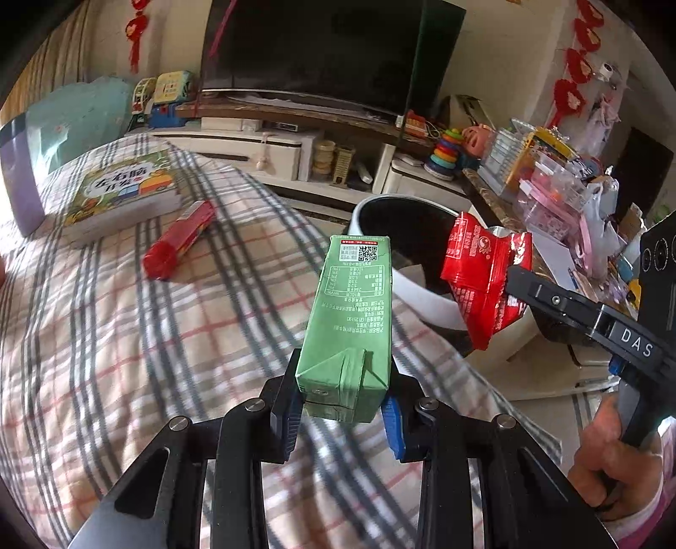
Q: Quick one: depth of the spot at pixel column 396, row 171? In inches, please. Round it. Leave out the unit.
A: 42
Q: Guess how far the green carton is from the lens. In inches, please. Round it. Leave out the unit.
A: 4
